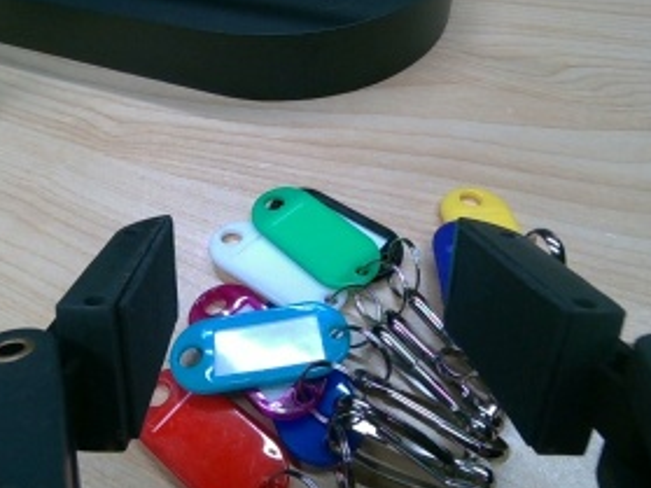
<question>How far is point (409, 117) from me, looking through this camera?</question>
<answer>199 mm.</answer>
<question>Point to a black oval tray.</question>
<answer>(243, 61)</answer>
